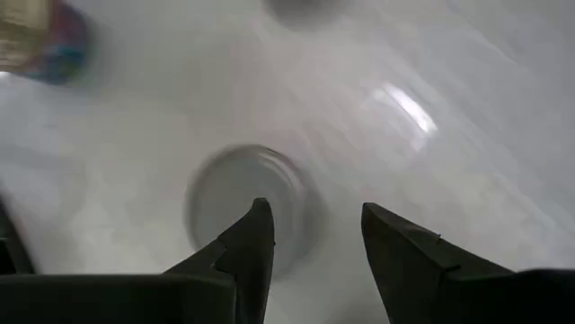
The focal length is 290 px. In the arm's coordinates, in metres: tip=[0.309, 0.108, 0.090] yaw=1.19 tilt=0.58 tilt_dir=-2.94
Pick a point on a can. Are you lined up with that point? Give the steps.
Can: pixel (235, 203)
Going straight down, the gripper lands at: (353, 207)
Offset right in the picture ≈ -0.070 m
Offset up in the picture ≈ 0.002 m
Picture right, in the arm's axes = (cos(yaw), sin(yaw)) = (cos(1.19), sin(1.19)) = (0.372, 0.928)
Picture up, in the arm's axes = (-sin(yaw), cos(yaw)) = (-0.928, 0.372)
Move = offset right × picture right + offset up × picture up = -0.070 × (0.372, 0.928) + 0.002 × (-0.928, 0.372) = (-0.028, -0.064) m
Goal = tip + move = (0.309, 0.108) + (-0.028, -0.064) = (0.281, 0.044) m
Distance to move = √((-0.028)² + (-0.064)²) = 0.070 m
Lined up (within 0.02 m)? 0.070 ≥ 0.02, so no
